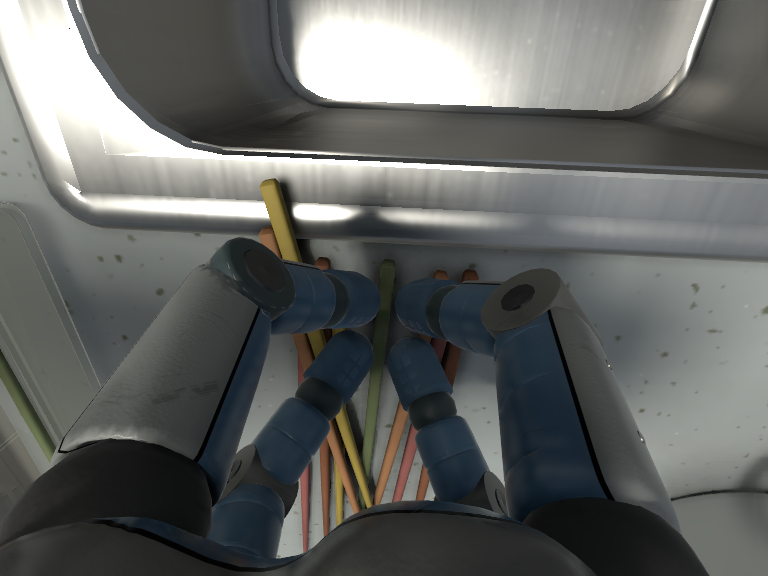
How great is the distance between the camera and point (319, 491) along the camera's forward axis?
0.862 ft

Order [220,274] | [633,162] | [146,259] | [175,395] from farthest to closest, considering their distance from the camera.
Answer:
[146,259]
[633,162]
[220,274]
[175,395]

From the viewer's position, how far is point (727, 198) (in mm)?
156

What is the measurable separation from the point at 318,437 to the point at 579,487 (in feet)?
0.34

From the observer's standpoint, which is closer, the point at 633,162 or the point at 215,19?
the point at 633,162

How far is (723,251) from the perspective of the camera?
164mm

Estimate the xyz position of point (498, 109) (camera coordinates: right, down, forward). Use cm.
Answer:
(9.7, -15.2, 31.6)

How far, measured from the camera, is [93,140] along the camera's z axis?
0.16 metres

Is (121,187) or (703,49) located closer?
(121,187)

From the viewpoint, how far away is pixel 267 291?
86mm

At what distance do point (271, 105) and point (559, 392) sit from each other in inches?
10.56

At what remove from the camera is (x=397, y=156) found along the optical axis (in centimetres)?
15.8

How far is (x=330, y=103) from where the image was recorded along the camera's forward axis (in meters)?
0.32

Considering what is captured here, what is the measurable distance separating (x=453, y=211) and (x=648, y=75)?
0.869 ft

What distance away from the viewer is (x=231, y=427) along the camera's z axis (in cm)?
5.9

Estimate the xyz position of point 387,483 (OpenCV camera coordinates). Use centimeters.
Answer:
(0.2, 13.4, 25.5)

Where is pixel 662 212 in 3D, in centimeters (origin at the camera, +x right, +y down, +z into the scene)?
(12.0, -3.2, 16.0)

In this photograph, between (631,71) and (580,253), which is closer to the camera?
(580,253)

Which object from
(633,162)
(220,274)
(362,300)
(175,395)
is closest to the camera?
(175,395)

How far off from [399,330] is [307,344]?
4.8cm

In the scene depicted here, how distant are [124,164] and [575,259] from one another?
0.684 feet

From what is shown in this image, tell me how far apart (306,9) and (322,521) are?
0.40m

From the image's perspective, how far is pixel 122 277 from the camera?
19.3 centimetres
